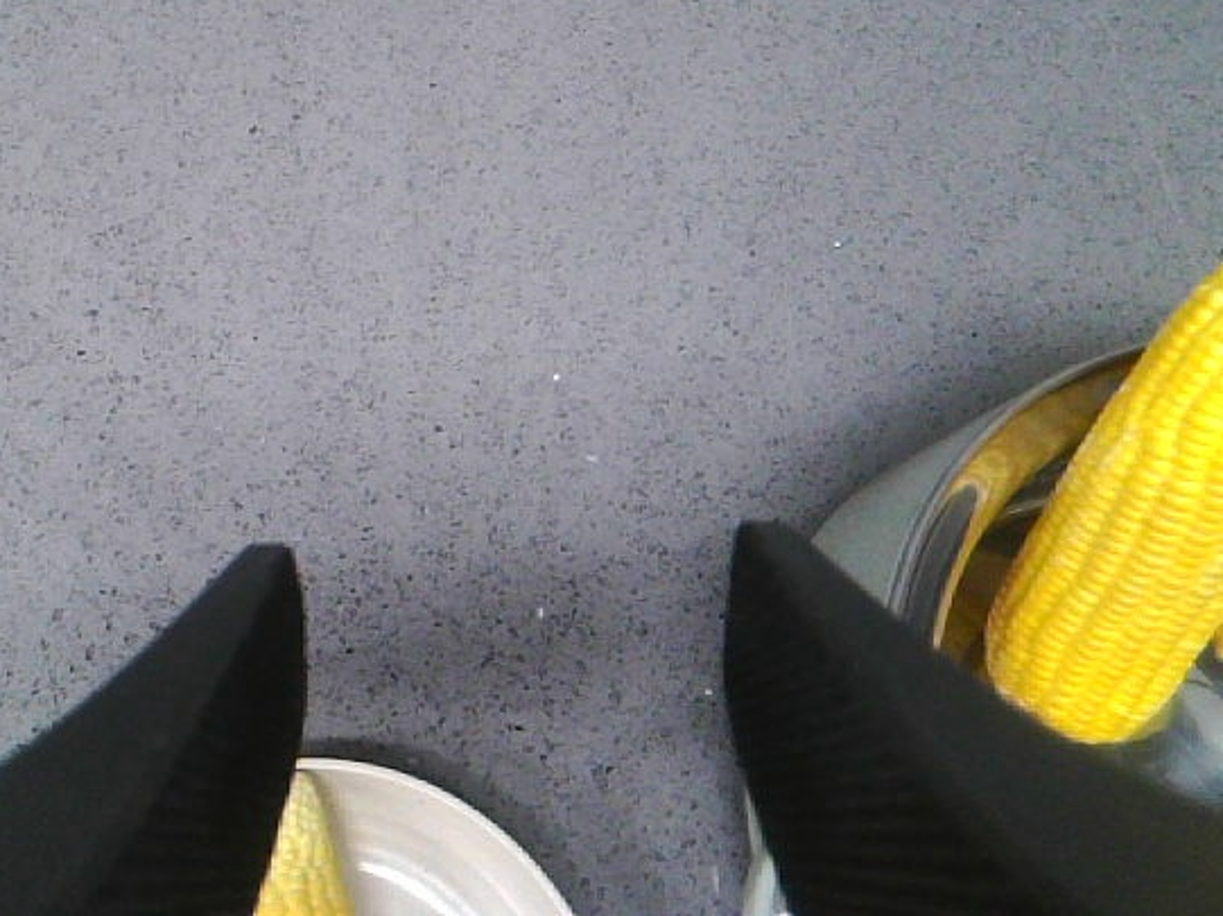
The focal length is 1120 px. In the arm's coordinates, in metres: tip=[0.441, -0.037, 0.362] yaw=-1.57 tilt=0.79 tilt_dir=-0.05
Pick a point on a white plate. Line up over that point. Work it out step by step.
White plate: pixel (423, 853)
Where the gripper would land: (436, 749)
Offset right in the picture ≈ -0.003 m
Offset up in the picture ≈ -0.031 m
Picture right, in the arm's axes = (cos(yaw), sin(yaw)) = (cos(-1.57), sin(-1.57)) = (0.001, -1.000)
Picture up, in the arm's axes = (-sin(yaw), cos(yaw)) = (1.000, 0.001)
Move = offset right * picture right + offset up * picture up = -0.003 * (0.001, -1.000) + (-0.031) * (1.000, 0.001) = (-0.031, 0.003) m
Target = tip + move = (0.441, -0.037) + (-0.031, 0.003) = (0.410, -0.034) m
Length of the move = sqrt((-0.031)^2 + 0.003^2) = 0.031 m
Lined up already (within 0.02 m)? 0.031 >= 0.02, so no
